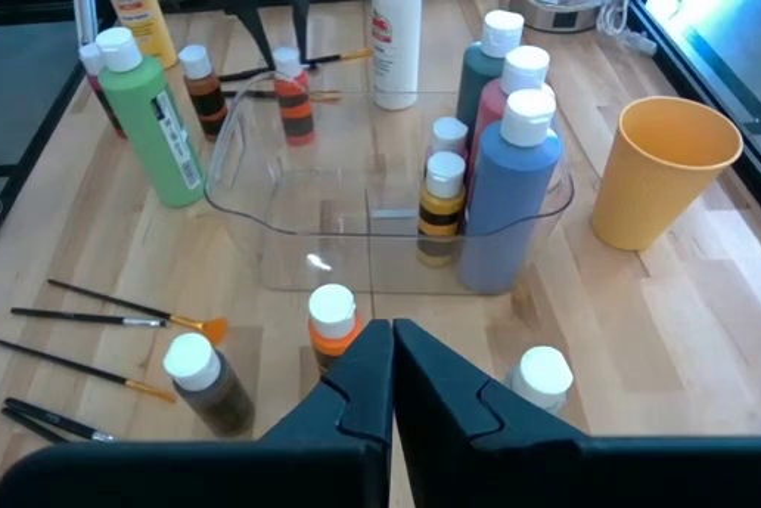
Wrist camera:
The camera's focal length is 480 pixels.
- To approach the green paint bottle at (131, 79) from the side away from the smooth white cap at (332, 307), do I come in from the left or right, in the camera view?
[A] left
[B] right
- A
- If a wiper moved rightward across the whole photo, which would it pass later, the green paint bottle at (131, 79) or the white bottle at (394, 43)?
[A] the white bottle
[B] the green paint bottle
- A
